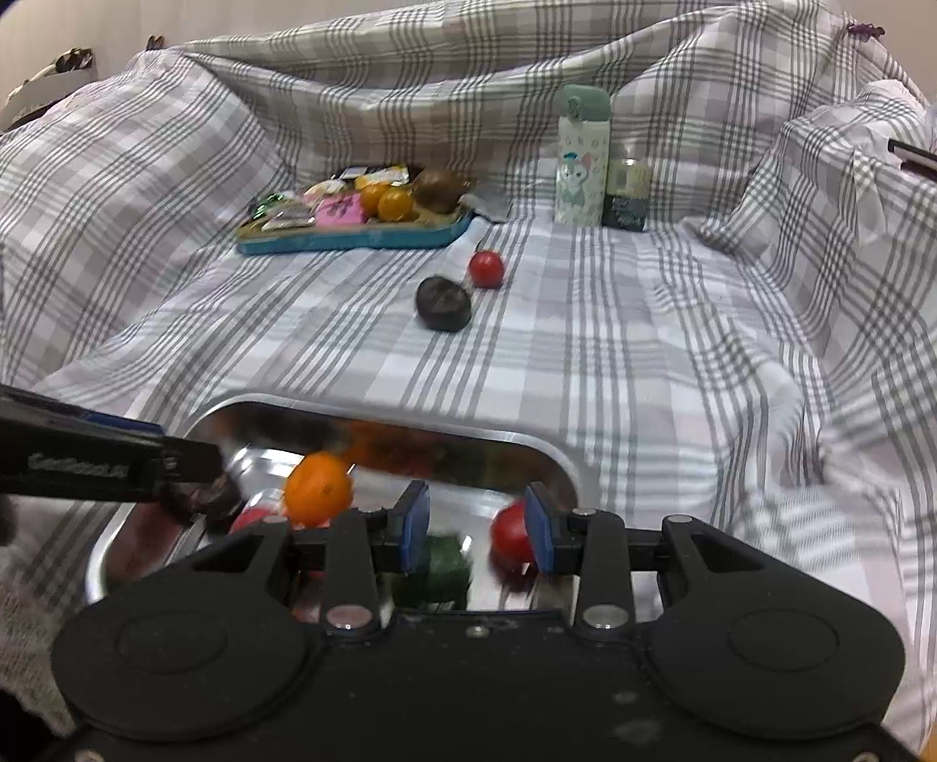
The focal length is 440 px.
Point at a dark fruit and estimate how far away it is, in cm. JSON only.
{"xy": [444, 305], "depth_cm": 33.0}
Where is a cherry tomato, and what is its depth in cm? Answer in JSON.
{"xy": [486, 268], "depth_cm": 37.7}
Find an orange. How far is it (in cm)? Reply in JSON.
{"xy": [317, 493], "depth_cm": 20.6}
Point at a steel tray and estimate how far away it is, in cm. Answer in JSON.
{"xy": [473, 466], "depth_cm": 24.1}
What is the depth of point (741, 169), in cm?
43.5
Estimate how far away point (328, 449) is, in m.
0.258
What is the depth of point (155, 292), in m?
0.430
